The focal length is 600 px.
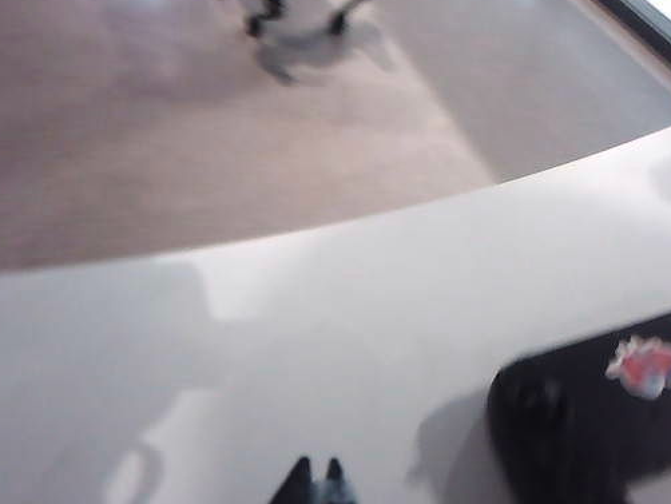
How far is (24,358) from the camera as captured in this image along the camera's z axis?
382 millimetres

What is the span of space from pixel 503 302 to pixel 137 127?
1.290 m

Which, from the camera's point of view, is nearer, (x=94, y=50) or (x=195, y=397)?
(x=195, y=397)

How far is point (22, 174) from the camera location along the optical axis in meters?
1.410

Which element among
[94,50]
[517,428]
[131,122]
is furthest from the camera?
[94,50]

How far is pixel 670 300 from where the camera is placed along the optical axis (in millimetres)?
413

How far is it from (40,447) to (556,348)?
29.8 centimetres

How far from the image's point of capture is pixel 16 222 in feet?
4.354

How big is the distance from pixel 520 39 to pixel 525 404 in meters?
1.660

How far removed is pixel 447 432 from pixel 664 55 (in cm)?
172.3

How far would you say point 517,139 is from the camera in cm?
149.8

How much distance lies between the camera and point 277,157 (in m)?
1.451

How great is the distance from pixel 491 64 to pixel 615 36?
16.92 inches

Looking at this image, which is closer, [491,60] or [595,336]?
[595,336]

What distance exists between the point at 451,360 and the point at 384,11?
65.01 inches

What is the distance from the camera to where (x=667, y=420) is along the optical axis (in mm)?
330

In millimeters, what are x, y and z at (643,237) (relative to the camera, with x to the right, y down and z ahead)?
(232, -11, 445)

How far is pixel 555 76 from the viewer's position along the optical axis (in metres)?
1.651

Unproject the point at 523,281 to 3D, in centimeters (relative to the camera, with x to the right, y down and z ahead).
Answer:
(13.2, 2.1, 42.1)

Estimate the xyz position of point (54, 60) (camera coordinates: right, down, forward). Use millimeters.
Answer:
(-742, -507, 1655)

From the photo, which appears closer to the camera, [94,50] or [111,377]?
[111,377]

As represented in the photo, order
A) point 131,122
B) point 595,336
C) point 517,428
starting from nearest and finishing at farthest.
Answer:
point 517,428 < point 595,336 < point 131,122

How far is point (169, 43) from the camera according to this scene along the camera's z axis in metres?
1.708
